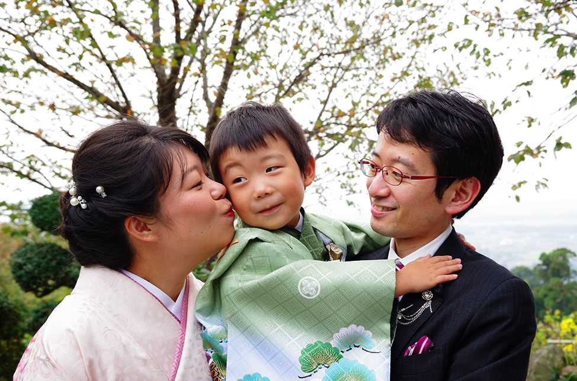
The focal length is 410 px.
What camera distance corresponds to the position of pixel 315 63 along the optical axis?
18.8 ft

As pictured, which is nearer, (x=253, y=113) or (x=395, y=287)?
(x=395, y=287)

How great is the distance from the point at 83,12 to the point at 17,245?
4344 mm

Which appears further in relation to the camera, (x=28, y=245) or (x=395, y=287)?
(x=28, y=245)

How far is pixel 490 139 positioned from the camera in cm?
201

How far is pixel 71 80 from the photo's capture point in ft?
16.5

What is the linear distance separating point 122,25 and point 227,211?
11.8 ft

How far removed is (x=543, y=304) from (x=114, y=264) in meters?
11.4

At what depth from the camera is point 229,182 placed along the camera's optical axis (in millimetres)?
2258

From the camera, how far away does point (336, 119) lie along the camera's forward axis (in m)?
5.71

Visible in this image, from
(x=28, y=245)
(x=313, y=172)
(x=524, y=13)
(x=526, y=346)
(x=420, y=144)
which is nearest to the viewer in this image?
(x=526, y=346)

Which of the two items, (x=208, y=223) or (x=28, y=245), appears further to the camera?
(x=28, y=245)

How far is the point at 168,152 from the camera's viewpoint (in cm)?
207

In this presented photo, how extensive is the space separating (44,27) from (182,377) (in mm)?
4463

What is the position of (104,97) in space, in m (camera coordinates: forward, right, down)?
(4.97, -2.22, -1.13)

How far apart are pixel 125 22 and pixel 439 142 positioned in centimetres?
420

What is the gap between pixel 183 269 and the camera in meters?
2.24

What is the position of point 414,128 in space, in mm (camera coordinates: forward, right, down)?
(1983, 607, -301)

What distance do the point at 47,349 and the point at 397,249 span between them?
175cm

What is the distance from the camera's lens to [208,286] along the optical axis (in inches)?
81.1

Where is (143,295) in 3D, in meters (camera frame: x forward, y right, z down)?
(2.13, -0.75, 0.55)

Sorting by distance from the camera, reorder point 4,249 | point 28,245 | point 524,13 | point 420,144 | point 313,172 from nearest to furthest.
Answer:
point 420,144 < point 313,172 < point 524,13 < point 28,245 < point 4,249

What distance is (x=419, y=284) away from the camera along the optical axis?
1.85m
